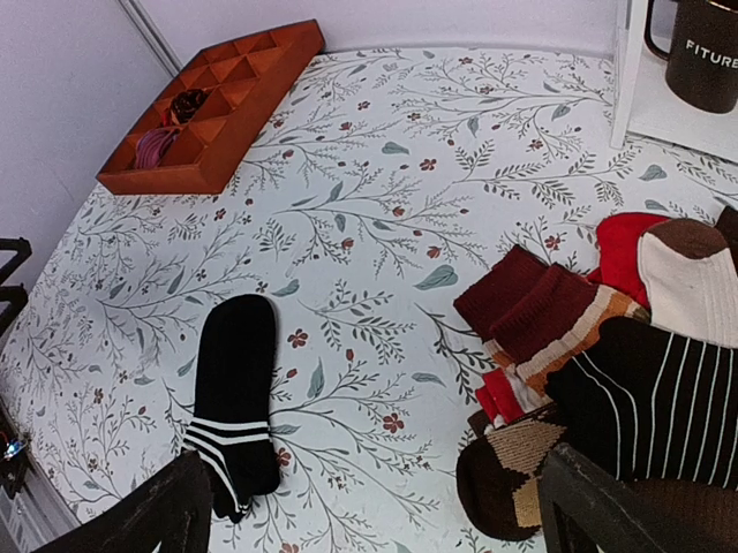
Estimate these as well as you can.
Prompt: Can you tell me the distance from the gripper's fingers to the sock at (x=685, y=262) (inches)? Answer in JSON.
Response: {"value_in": 10}

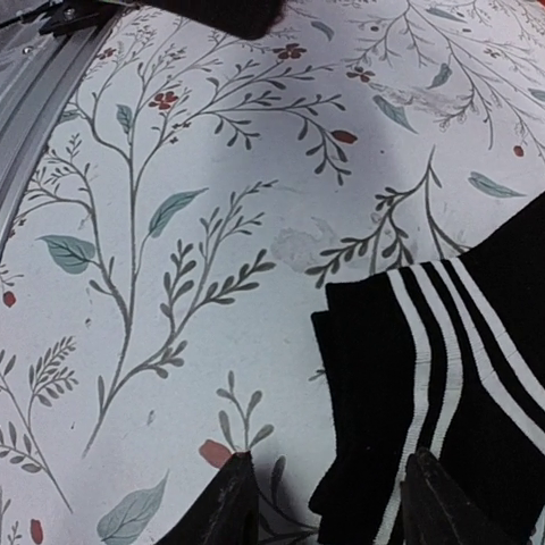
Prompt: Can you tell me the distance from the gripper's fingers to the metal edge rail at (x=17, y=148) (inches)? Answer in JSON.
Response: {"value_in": 9}

